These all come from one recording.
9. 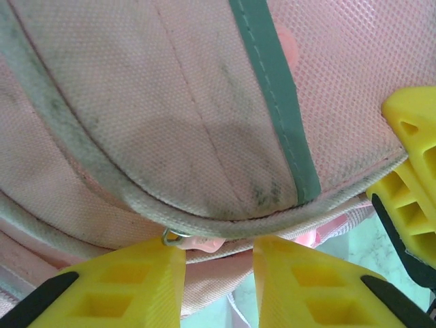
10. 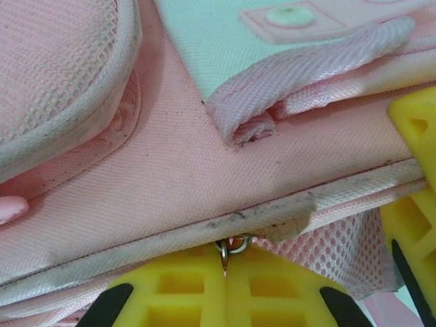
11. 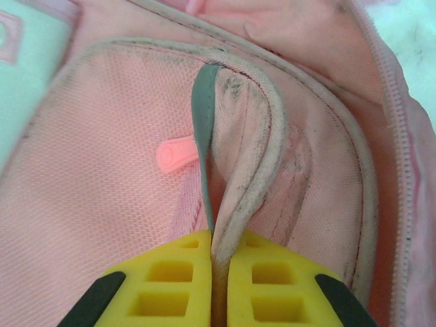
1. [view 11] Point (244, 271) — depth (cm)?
roughly 6.6 centimeters
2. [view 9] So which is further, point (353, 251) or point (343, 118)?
point (353, 251)
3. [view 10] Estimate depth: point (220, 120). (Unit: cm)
roughly 7.1 centimeters
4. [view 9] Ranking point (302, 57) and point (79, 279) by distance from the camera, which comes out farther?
point (302, 57)
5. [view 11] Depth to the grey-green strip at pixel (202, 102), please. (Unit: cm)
roughly 11.2 centimeters
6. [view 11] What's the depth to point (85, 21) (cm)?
roughly 15.4 centimeters
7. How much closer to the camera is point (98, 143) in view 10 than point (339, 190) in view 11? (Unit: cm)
2.4 centimeters
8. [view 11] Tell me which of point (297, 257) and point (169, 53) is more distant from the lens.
point (169, 53)
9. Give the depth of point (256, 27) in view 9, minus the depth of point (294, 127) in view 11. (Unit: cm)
-4.3 centimeters
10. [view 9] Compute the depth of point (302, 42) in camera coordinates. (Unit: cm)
roughly 8.2 centimeters
